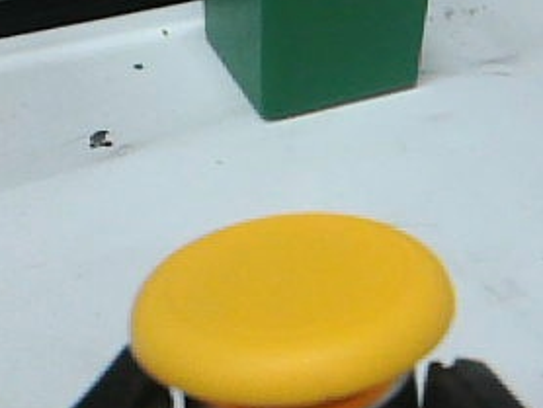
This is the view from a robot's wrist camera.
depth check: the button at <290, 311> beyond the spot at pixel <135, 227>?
nope
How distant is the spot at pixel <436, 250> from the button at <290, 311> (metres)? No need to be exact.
~0.13 m
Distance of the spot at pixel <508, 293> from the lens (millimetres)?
~218 mm
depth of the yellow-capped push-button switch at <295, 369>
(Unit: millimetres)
~98 mm
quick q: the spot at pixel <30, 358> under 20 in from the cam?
yep
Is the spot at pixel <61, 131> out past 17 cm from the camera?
yep
